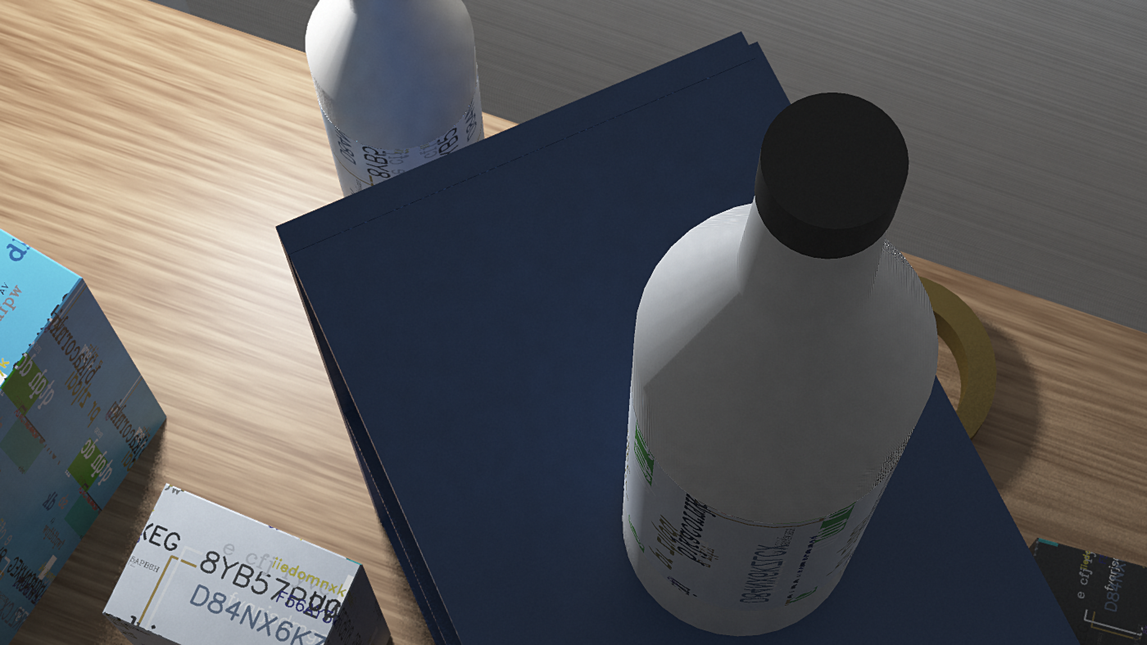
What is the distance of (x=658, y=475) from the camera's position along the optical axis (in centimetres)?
60.3

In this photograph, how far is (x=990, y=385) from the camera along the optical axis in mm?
1137

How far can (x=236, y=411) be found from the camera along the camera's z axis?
3.803 feet

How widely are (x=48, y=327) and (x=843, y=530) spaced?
1.481 ft

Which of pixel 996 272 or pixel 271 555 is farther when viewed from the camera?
pixel 996 272

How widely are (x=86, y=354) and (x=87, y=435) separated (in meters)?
0.068

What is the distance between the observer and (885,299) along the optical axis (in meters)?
0.525

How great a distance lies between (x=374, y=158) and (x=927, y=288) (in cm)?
29.6

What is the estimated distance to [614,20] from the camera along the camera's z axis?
152.6 cm

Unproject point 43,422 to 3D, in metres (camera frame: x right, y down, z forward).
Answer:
(-0.236, 0.045, 1.008)

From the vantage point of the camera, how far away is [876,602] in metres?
0.733

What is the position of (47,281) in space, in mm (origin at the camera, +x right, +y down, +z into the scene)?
(-223, -18, 961)

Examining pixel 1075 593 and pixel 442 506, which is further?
pixel 1075 593

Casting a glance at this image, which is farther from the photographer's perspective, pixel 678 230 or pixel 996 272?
pixel 996 272

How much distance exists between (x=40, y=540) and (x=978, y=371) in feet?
1.539

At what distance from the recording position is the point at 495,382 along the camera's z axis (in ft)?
2.487

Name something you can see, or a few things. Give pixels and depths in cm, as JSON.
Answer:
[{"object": "bottle", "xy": [777, 377], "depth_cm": 52.5}]

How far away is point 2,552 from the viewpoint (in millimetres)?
1045
